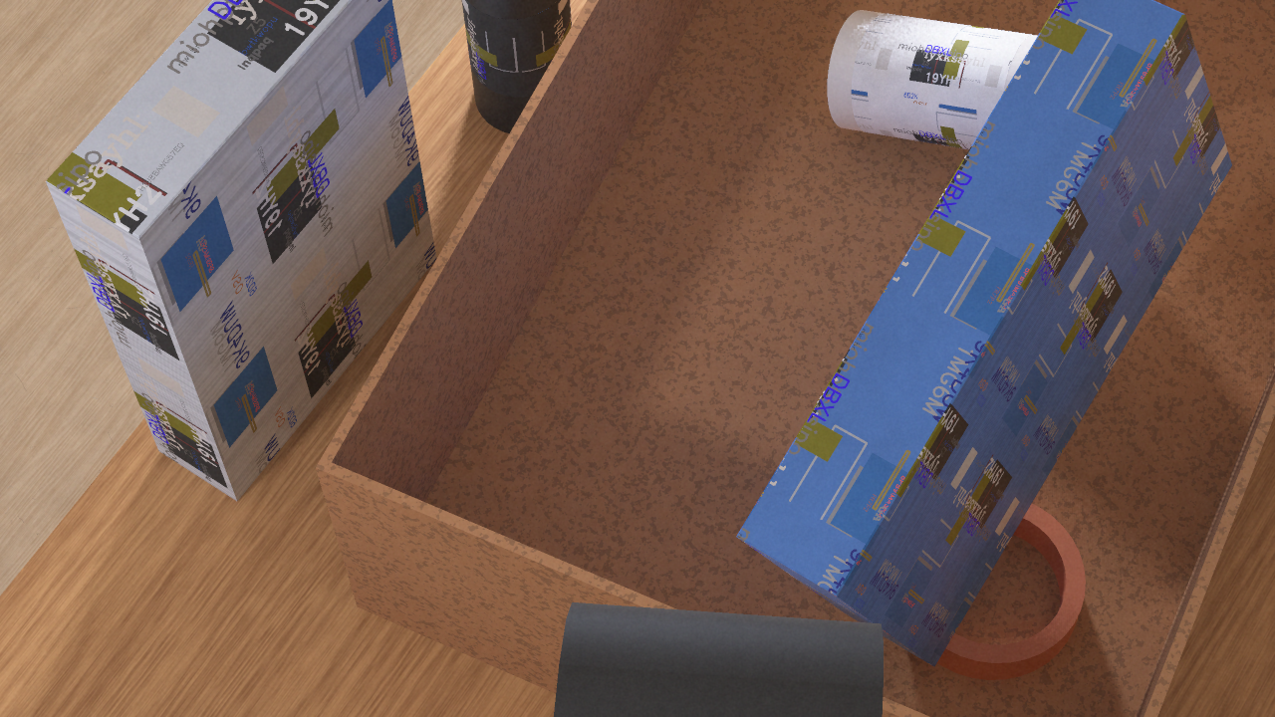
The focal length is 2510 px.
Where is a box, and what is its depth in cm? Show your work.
Position in the image: (251, 221)
Opposite edges: (122, 364), (396, 31)
Span in the image = sqrt((396 - 122)^2 + (364 - 31)^2) = 431 px
Physical span: about 22.0 cm
Distance from the camera = focal length * physical span / span in the image = 2510 * 22.0 / 431 = 128.1 cm
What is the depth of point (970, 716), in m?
1.29
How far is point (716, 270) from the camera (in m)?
1.42
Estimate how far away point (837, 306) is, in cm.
140.9
